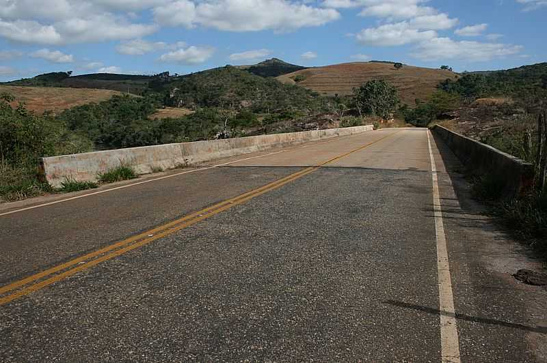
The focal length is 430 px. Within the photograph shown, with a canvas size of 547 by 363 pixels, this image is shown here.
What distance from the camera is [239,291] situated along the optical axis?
3.92 metres

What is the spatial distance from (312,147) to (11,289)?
19.8 m

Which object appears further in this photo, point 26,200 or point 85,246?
point 26,200

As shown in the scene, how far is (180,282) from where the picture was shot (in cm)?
409

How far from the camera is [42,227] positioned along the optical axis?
623cm

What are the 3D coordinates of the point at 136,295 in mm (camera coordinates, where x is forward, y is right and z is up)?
(3791, -1216, -1016)

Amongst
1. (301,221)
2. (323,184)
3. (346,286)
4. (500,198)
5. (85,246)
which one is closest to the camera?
(346,286)

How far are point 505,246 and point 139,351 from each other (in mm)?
4712

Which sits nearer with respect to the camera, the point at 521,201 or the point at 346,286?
the point at 346,286

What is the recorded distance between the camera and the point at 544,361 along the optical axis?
2.88m

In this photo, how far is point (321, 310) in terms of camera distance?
3543 mm

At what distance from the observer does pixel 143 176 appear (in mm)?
12023

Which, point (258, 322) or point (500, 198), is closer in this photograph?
point (258, 322)

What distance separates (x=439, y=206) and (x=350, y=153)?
10342mm

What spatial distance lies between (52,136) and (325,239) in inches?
379

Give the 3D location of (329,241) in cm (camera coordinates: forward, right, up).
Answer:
(546, 72, -76)

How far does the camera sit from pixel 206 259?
4.73 metres

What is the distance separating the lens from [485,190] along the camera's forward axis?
866 cm

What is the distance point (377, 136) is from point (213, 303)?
1297 inches

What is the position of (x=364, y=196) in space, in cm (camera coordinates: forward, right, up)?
(844, 180, -30)

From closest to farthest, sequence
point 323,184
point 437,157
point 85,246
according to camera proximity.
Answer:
point 85,246, point 323,184, point 437,157

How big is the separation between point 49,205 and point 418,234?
650cm

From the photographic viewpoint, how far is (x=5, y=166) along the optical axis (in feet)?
33.3
